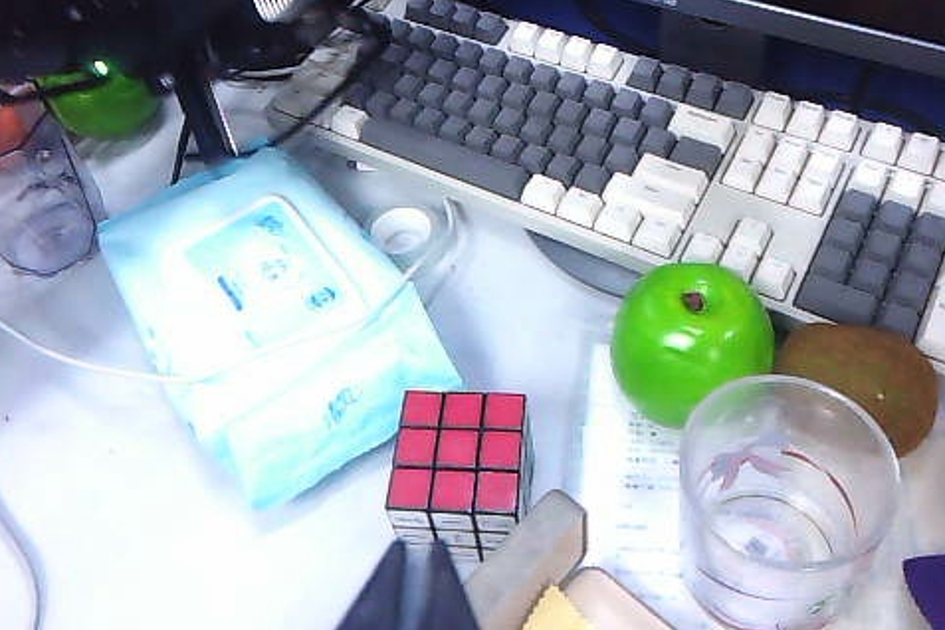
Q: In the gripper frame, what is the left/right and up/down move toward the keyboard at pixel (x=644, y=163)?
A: You'd move 84 mm to the right and 172 mm down.
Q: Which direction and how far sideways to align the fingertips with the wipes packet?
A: Probably 131 mm to the left.
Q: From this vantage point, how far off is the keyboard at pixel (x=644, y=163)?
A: Close to 522 mm.
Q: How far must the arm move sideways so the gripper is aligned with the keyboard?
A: Approximately 84 mm to the right.
